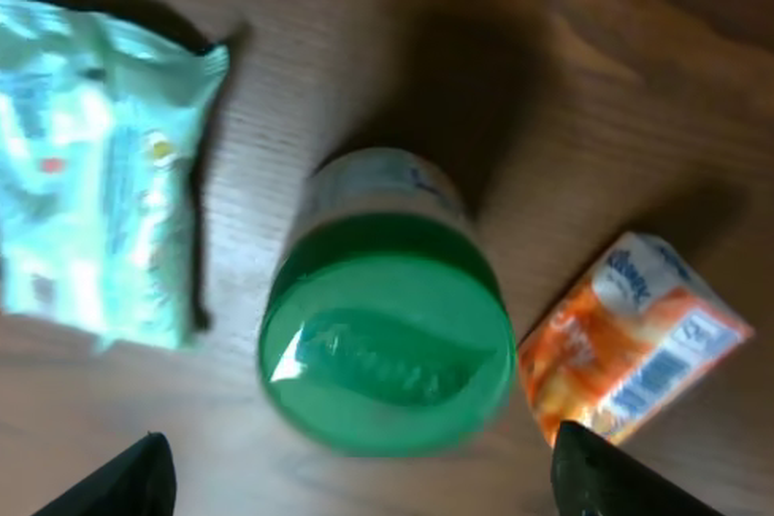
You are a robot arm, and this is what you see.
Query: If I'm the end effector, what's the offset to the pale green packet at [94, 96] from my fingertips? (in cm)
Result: left by 8.0, then up by 5.8, then forward by 9.6
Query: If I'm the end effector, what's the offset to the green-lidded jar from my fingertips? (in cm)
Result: right by 0.8, then up by 0.6, then forward by 3.6
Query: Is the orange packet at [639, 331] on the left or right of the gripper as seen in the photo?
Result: right
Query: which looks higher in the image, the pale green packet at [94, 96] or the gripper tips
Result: the pale green packet at [94, 96]
